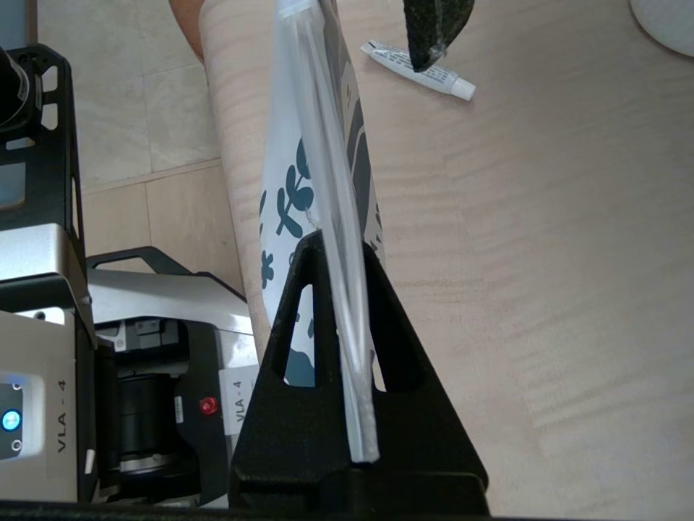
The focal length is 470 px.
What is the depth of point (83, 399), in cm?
44.5
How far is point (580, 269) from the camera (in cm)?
25.2
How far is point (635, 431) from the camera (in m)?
0.223
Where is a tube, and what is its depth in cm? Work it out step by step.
Position in the image: (439, 78)
Opposite edges: (362, 45), (474, 94)
Size in pixels = sqrt((474 - 362)^2 + (94 - 45)^2) = 122 px
Real size: about 7.8 cm
Distance = focal length * real size / size in pixels = 470 * 7.8 / 122 = 30.0 cm
